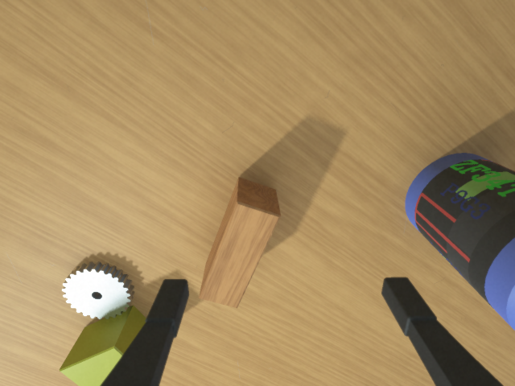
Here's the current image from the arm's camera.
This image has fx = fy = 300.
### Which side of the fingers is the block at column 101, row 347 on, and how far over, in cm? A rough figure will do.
Left: 13 cm.

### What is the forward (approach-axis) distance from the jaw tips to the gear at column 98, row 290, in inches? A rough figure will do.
4 in.

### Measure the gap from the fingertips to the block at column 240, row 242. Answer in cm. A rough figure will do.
8 cm.

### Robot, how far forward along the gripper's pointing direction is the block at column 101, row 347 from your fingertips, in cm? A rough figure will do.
8 cm.

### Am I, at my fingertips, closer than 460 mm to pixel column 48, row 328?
Yes.

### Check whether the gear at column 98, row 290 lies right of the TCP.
No.

